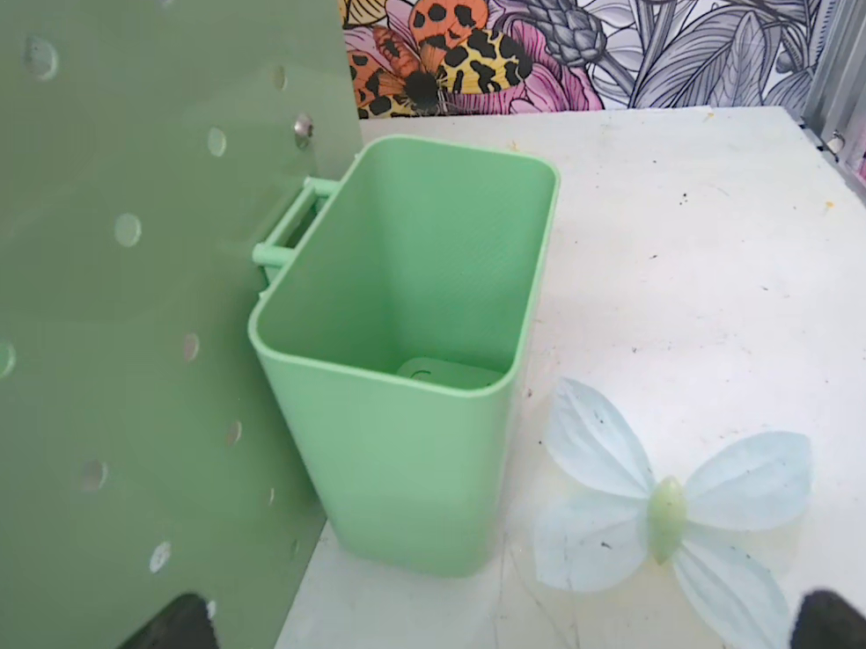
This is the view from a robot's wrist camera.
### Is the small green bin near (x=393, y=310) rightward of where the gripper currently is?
Nope.

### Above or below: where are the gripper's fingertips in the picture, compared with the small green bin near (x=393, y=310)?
Below.

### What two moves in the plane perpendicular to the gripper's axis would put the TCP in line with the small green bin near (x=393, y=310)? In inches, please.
1.5 to the left, 0.9 down

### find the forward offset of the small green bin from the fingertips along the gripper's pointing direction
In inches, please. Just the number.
5.4

